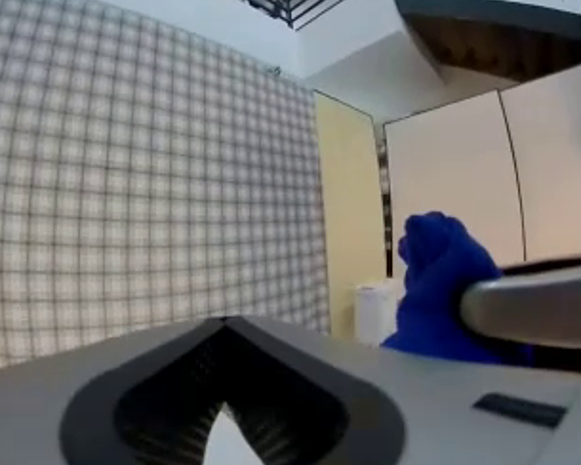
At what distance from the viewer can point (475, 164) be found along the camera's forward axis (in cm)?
178.0

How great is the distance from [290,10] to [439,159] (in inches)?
86.33

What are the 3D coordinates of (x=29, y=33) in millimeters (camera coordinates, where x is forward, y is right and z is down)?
(502, -763, -596)

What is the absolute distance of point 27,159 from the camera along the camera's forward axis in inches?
21.60

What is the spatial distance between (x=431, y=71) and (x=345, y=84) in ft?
2.69

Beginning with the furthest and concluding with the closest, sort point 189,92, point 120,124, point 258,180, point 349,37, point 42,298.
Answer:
point 349,37 → point 258,180 → point 189,92 → point 120,124 → point 42,298

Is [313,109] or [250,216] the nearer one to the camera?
[250,216]

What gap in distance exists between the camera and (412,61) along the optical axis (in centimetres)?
228.6

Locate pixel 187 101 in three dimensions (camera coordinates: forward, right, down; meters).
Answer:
(0.926, -0.360, -0.475)

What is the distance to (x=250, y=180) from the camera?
45.02 inches

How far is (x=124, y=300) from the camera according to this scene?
2.509 feet

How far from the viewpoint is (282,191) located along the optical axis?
4.204 ft

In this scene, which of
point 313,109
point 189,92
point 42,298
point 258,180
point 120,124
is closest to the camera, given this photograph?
point 42,298

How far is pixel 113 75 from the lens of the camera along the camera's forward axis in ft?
2.35

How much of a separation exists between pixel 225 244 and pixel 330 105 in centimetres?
109.9

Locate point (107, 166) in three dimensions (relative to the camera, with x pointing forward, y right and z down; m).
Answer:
(0.720, -0.535, -0.186)

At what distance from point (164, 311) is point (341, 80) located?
8.210 ft

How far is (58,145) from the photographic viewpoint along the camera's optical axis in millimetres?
609

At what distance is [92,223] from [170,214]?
256 mm

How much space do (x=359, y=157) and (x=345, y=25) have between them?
53.21 inches

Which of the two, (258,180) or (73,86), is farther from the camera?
(258,180)

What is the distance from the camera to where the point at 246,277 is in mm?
1117

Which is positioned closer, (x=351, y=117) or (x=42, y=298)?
(x=42, y=298)
